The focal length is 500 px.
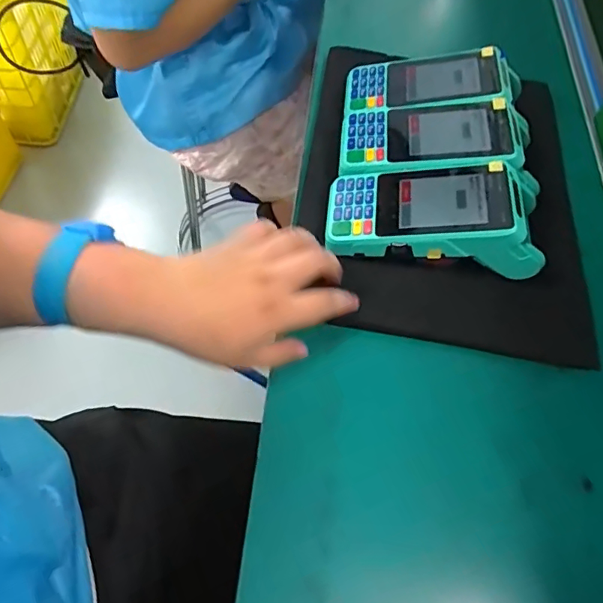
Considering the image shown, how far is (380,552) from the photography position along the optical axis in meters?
0.314

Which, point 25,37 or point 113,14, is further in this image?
point 25,37

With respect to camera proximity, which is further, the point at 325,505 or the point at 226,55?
the point at 226,55

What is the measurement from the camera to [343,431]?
13.55 inches

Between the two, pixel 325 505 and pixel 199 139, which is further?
pixel 199 139

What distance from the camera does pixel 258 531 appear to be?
32.0 centimetres

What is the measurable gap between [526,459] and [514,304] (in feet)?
0.406

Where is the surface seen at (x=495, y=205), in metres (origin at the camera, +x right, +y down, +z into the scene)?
(0.148, -0.074, 0.384)

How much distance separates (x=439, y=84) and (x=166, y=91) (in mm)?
415

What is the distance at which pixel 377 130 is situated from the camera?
1.478 ft

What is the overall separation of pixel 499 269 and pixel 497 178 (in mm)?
72

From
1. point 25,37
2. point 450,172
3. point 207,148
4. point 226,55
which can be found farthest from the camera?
point 25,37

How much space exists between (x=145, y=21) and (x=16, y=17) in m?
1.055

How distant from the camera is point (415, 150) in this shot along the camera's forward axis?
429 mm

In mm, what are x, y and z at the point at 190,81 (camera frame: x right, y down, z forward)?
(-159, -313, 712)

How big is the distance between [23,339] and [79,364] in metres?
0.067

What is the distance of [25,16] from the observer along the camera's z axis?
131.9 centimetres

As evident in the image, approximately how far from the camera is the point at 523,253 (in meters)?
0.385

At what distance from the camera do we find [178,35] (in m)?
0.578

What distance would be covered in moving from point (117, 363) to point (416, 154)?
0.418m

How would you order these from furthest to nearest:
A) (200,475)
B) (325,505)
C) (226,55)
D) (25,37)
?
1. (25,37)
2. (226,55)
3. (200,475)
4. (325,505)

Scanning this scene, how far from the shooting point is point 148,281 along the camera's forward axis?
0.306 metres

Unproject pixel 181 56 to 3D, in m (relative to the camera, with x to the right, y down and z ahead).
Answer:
(-0.167, -0.339, 0.693)
